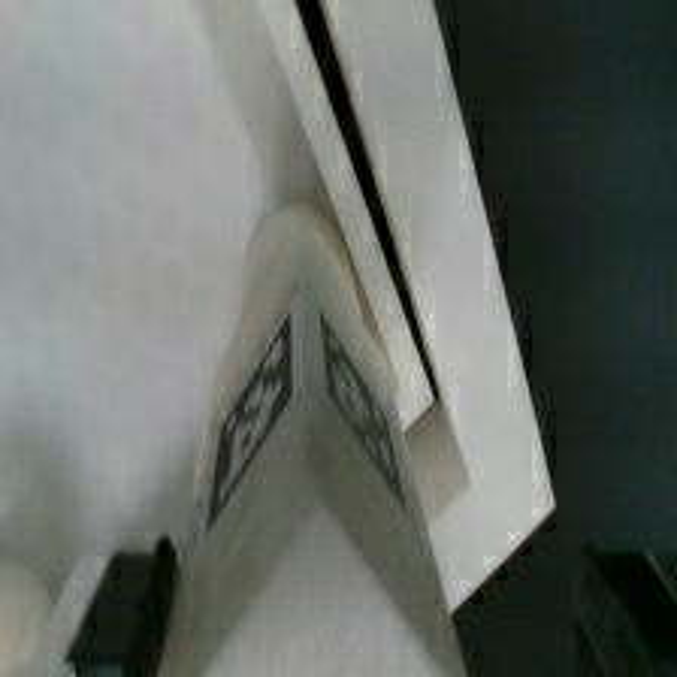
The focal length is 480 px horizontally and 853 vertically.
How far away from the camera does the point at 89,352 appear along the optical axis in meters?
0.14

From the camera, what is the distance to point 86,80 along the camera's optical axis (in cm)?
12.3

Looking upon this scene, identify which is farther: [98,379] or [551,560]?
[551,560]

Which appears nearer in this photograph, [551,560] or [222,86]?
[222,86]

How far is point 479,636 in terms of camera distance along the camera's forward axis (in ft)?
0.60

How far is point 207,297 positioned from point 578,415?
0.13 meters

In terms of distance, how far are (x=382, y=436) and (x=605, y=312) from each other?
0.11 metres

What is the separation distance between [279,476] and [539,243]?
116 mm

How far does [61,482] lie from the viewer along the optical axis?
0.481ft

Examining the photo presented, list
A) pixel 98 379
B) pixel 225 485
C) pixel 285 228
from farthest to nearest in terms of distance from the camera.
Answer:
pixel 98 379, pixel 285 228, pixel 225 485

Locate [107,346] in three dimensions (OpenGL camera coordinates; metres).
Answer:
(-0.068, -0.002, -0.139)

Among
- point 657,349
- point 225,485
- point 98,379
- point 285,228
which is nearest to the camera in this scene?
point 225,485

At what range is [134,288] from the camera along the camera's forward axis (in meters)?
0.14

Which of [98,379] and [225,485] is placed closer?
[225,485]

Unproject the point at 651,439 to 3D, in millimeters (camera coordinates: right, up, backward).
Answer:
(110, -22, -172)

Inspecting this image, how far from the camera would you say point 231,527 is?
0.07 m

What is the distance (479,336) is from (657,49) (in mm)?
78

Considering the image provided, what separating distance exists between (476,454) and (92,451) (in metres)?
0.11

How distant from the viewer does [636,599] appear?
2.95 inches

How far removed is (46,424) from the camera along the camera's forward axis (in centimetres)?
14.2

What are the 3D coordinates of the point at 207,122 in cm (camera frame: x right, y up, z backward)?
(-3.7, 3.2, -12.9)

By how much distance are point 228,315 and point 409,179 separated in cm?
6.1

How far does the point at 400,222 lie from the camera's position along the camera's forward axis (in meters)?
0.11
